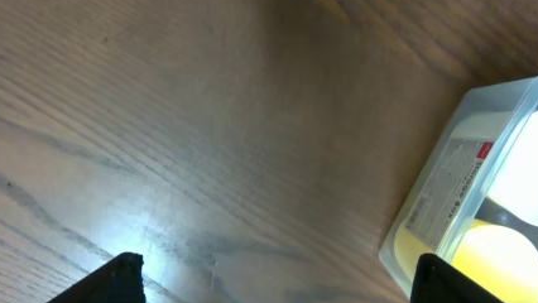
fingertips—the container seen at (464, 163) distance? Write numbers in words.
Two hundred nineteen millimetres

